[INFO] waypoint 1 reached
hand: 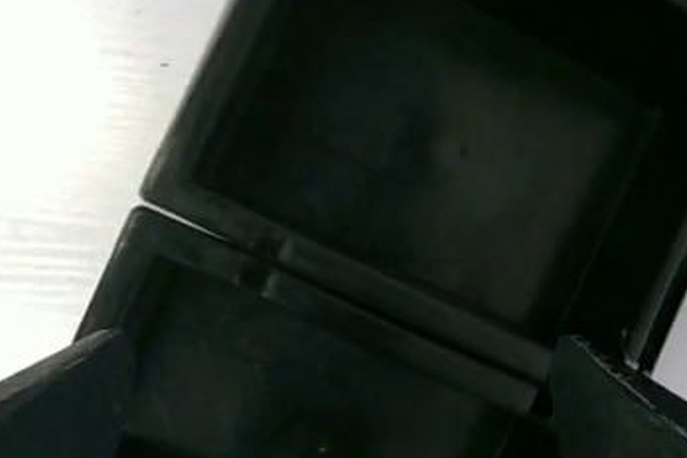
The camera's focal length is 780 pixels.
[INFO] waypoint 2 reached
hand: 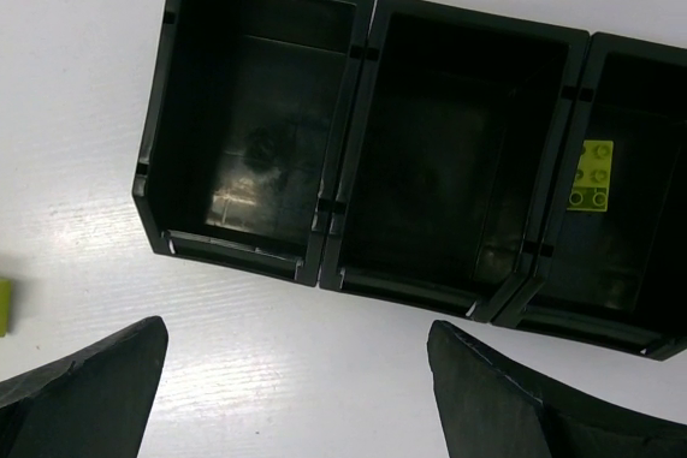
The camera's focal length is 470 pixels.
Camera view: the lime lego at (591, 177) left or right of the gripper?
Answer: Should be right.
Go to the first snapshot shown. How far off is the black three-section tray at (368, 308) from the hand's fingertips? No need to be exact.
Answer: Around 9 cm to the black three-section tray at (368, 308).
